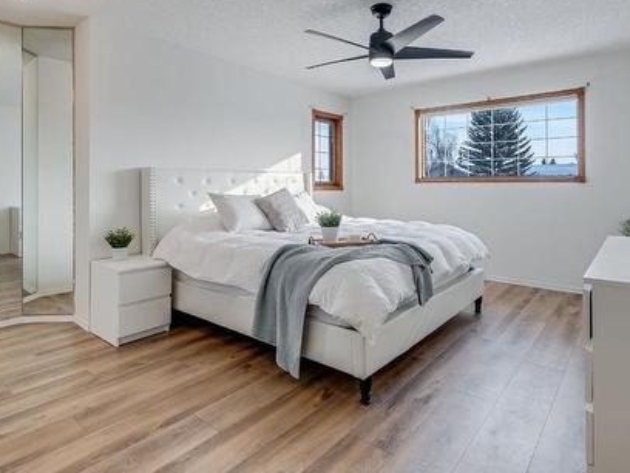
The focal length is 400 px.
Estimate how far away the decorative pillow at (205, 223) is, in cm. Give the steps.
Edges: (180, 224), (221, 221)
Actual size ≈ 36.6 cm
Size in the image = √((221 - 180)² + (224 - 221)²) = 41 px
Depth = focal length · actual size / size in the image = 400 · 36.6 / 41 = 357.1 cm
